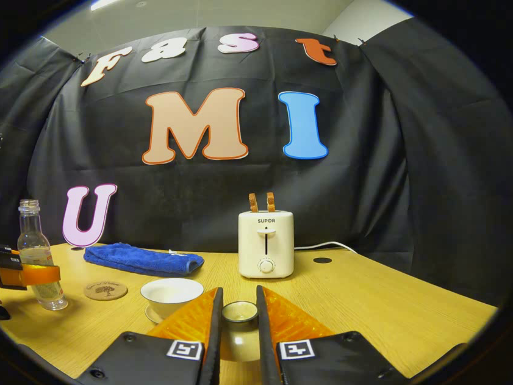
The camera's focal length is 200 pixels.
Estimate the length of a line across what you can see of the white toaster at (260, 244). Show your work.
Physical span ≈ 12.9 cm
Edge pixels: (238, 244), (293, 244)
Apparent span = 293 - 238 = 55 px
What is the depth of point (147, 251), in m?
0.551
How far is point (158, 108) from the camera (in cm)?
64.9
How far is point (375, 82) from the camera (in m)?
0.608
